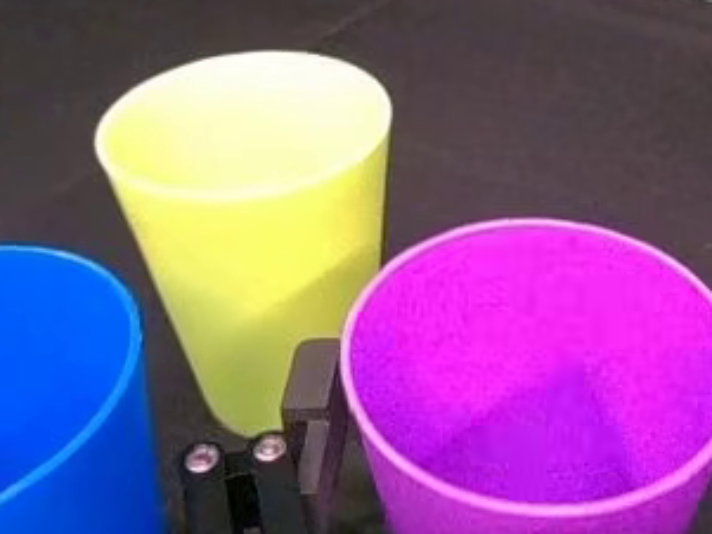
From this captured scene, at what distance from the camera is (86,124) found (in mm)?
376

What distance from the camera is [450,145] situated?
34.5 centimetres

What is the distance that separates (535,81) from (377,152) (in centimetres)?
20.2

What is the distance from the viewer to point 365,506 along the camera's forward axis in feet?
0.745

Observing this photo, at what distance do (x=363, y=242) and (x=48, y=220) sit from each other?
0.158 metres

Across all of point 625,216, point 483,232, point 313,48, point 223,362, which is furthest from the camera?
point 313,48

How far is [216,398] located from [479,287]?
8.5 centimetres

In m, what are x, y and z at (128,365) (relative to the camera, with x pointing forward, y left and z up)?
(0.156, 0.035, -0.015)

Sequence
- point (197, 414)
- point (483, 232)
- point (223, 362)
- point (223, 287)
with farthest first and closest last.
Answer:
point (197, 414)
point (223, 362)
point (223, 287)
point (483, 232)

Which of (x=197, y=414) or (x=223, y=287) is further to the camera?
(x=197, y=414)

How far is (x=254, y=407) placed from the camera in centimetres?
23.3

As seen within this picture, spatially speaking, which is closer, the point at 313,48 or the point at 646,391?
the point at 646,391

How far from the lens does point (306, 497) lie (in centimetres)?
16.2

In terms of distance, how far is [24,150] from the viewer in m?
0.365

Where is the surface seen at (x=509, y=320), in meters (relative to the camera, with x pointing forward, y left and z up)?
(0.186, -0.031, -0.011)

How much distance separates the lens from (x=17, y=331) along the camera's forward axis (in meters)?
0.189

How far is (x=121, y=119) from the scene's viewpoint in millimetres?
213

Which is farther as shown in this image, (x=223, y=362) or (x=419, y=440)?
(x=223, y=362)

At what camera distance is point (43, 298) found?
0.600 feet

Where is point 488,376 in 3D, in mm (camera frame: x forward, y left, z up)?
(192, -27, -22)

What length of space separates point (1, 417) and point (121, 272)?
105 millimetres

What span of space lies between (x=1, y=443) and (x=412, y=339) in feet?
0.291

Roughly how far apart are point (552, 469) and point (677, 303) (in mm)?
53
